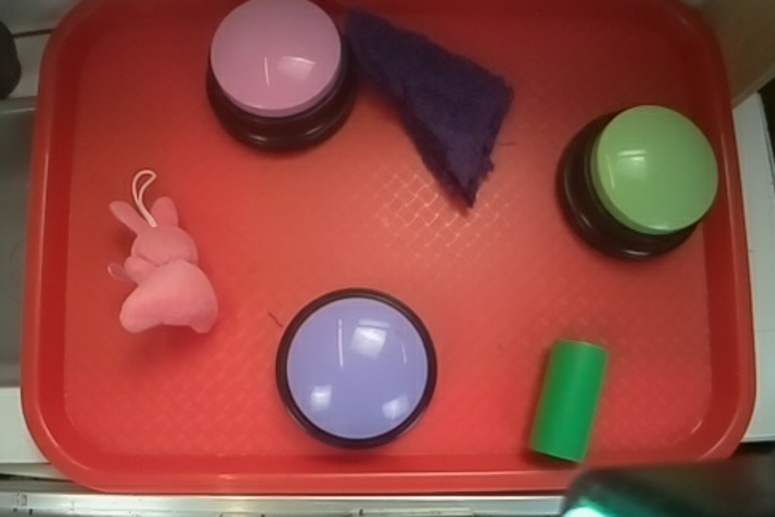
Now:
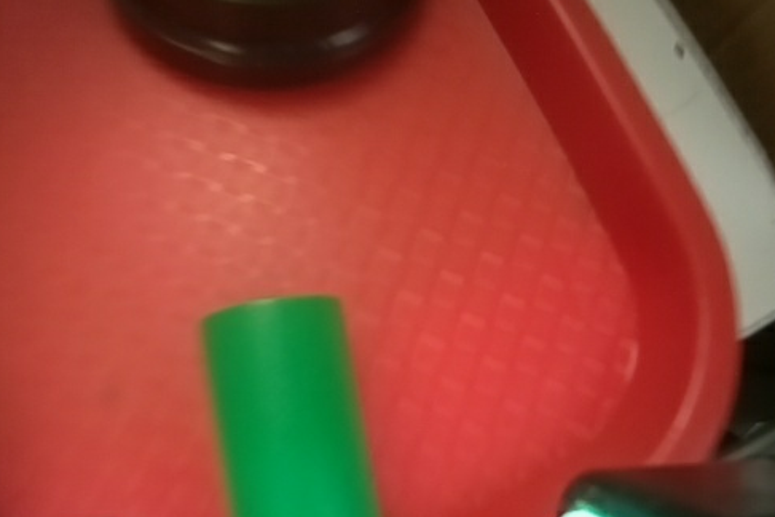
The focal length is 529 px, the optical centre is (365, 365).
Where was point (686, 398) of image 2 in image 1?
[712, 447]
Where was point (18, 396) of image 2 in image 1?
[467, 333]
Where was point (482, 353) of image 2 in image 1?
[640, 395]
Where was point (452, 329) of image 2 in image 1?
[633, 381]
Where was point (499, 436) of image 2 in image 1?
[633, 429]
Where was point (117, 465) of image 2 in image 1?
[493, 374]
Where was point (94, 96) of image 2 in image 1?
[536, 228]
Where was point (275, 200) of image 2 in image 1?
[588, 301]
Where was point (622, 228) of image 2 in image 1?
[718, 372]
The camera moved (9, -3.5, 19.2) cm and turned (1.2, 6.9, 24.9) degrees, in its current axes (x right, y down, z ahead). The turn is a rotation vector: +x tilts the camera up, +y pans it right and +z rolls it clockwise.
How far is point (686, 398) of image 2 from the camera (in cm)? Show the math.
In image 1: (712, 447)
Lens distortion: too large to triangulate
Depth ≈ 12.1 cm
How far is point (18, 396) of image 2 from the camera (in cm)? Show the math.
In image 1: (467, 333)
Lens distortion: too large to triangulate
Depth ≈ 11.6 cm
